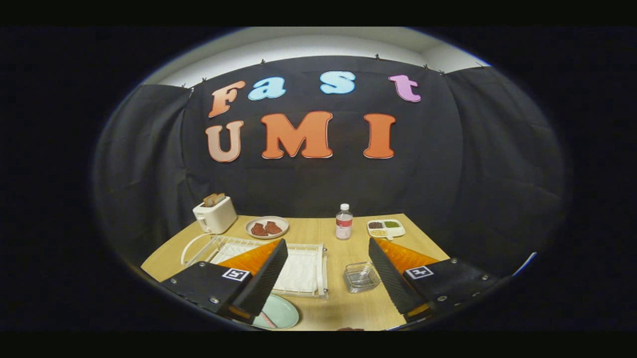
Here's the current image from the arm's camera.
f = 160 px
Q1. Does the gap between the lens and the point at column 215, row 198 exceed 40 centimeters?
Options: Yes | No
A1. Yes

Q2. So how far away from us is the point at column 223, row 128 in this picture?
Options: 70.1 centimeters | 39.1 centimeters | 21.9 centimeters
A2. 70.1 centimeters

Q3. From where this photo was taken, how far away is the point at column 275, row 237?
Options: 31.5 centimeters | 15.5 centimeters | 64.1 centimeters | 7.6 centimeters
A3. 64.1 centimeters

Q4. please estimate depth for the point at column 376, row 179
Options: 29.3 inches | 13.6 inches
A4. 29.3 inches

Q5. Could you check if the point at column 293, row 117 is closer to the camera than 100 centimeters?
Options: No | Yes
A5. Yes

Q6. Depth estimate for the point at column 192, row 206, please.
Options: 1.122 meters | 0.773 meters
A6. 0.773 meters

